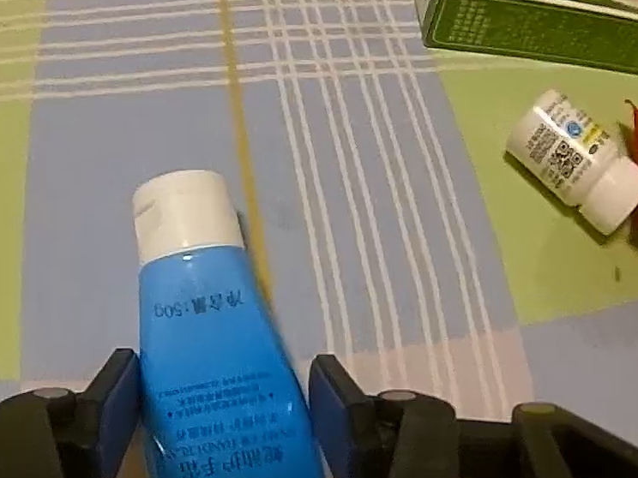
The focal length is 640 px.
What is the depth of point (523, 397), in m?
0.16
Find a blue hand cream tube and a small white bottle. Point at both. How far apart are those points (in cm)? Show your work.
Blue hand cream tube: pixel (228, 447), depth ≈ 12.3 cm
Small white bottle: pixel (556, 141), depth ≈ 17.2 cm
Difference in the image plane ≈ 12.0 cm
Depth difference = 17.2 − 12.3 = 4.9 cm
Straight-line distance = √(difference in the image plane² + depth difference²) = √(12.0² + 4.9²) = 13.0 cm
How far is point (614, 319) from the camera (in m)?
0.17
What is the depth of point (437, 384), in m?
0.16
